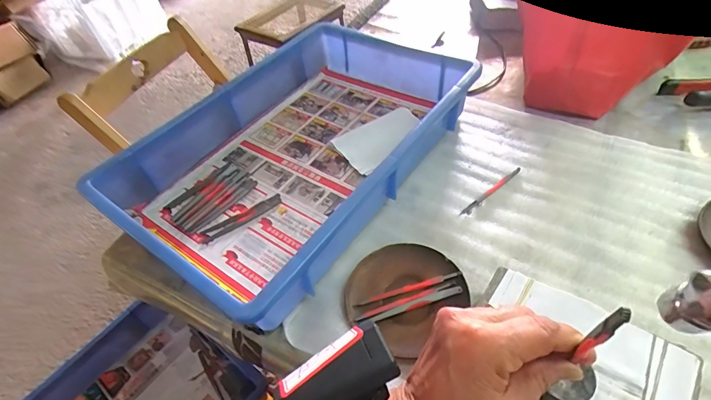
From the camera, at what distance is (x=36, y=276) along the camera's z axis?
1.115 metres

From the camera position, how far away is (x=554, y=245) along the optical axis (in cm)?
40.4

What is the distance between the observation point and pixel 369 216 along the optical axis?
0.422 meters

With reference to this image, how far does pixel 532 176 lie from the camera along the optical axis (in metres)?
0.467

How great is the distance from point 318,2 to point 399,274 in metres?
1.439

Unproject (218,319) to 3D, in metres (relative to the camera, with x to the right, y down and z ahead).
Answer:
(-0.142, 0.124, 0.400)

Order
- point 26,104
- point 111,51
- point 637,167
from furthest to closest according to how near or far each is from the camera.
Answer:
point 111,51 → point 26,104 → point 637,167

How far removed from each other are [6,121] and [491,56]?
1.723 meters

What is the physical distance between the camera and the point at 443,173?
48.3 cm

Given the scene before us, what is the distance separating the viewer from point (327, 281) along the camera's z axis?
395 millimetres

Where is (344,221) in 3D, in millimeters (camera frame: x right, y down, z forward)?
(-11, 21, 366)

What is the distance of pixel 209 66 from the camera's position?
1.001 m

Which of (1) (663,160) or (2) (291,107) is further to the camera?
(2) (291,107)

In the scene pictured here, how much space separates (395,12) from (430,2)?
0.091 metres

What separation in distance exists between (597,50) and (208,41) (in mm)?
1936

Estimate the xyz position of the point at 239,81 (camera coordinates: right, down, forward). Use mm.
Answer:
(-159, -162, 529)

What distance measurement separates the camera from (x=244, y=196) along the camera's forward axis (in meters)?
0.485

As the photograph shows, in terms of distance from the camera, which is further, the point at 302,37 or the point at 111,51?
the point at 111,51

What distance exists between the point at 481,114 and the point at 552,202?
17.4cm

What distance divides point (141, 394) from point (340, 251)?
483 millimetres

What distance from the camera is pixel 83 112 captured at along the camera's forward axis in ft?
2.582

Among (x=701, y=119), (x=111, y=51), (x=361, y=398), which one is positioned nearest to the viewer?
(x=361, y=398)

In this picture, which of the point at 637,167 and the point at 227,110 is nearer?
the point at 637,167
